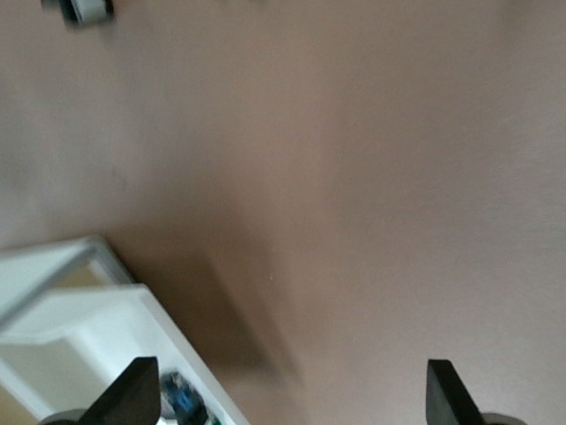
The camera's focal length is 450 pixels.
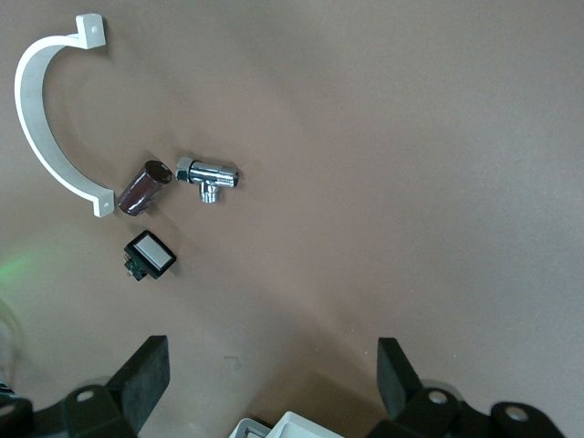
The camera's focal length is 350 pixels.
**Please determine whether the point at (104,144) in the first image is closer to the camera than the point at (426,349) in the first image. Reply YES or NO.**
NO

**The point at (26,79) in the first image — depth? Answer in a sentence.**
The point at (26,79) in the first image appears at a camera distance of 452 mm.

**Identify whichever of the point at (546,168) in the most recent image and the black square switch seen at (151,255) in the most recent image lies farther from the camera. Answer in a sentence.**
Of the point at (546,168) in the most recent image and the black square switch seen at (151,255) in the most recent image, the one with the larger depth is the black square switch seen at (151,255) in the most recent image.

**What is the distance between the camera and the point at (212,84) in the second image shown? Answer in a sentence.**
The point at (212,84) in the second image shown appears at a camera distance of 315 mm.

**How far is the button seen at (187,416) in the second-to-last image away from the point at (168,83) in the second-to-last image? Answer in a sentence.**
The segment joining the button seen at (187,416) in the second-to-last image and the point at (168,83) in the second-to-last image has a length of 303 mm.

